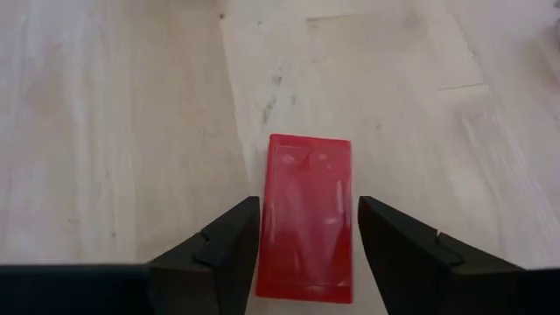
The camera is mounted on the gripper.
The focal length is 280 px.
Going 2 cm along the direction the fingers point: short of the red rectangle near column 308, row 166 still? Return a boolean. false
